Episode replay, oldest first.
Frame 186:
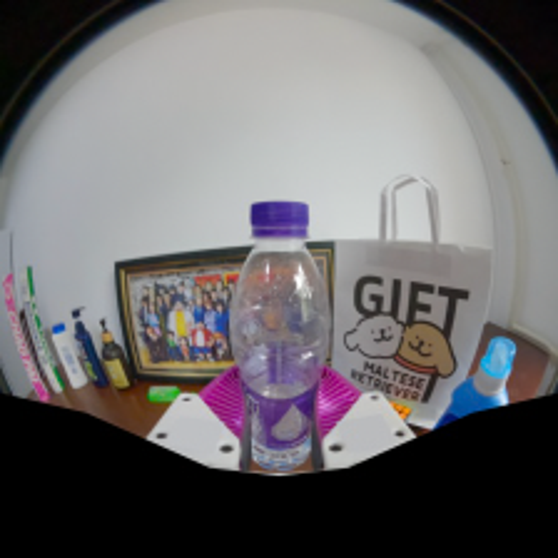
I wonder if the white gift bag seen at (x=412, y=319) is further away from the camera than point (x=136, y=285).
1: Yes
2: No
2: No
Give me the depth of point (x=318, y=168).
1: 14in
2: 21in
2: 21in
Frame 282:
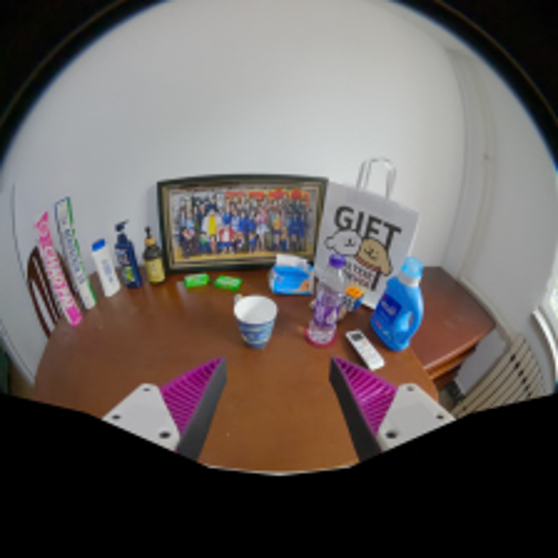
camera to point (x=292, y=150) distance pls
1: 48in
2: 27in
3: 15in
2: 27in
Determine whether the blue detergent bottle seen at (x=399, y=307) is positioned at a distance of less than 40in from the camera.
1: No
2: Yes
2: Yes
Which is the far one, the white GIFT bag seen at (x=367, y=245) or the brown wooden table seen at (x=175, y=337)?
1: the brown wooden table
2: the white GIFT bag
2: the white GIFT bag
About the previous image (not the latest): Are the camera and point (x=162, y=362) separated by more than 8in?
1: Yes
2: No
1: Yes
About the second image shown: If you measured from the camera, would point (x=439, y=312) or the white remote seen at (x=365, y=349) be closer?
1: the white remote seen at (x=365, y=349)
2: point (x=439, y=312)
1: the white remote seen at (x=365, y=349)
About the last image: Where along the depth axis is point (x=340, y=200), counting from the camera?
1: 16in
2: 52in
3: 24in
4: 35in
3: 24in
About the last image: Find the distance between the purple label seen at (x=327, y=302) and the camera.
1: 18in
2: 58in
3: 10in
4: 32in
1: 18in
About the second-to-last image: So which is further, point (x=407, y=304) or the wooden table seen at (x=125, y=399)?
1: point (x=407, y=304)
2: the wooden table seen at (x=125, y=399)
2: the wooden table seen at (x=125, y=399)
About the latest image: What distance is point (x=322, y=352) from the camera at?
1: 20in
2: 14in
1: 20in
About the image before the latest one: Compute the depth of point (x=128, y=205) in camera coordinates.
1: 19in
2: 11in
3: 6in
1: 19in
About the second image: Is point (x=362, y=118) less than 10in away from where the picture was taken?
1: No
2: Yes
1: No
